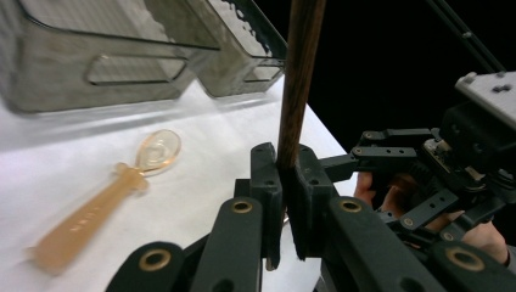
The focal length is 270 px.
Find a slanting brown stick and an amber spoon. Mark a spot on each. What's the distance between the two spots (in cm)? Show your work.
Slanting brown stick: pixel (298, 54), depth ≈ 6.6 cm
Amber spoon: pixel (61, 245), depth ≈ 14.2 cm
Gap in the image plane ≈ 14.0 cm
Depth gap = 14.2 − 6.6 = 7.6 cm
Distance = √(gap in the image plane² + depth gap²) = √(14.0² + 7.6²) = 15.9 cm
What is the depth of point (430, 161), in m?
0.199
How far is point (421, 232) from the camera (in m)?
0.164
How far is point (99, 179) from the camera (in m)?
0.186
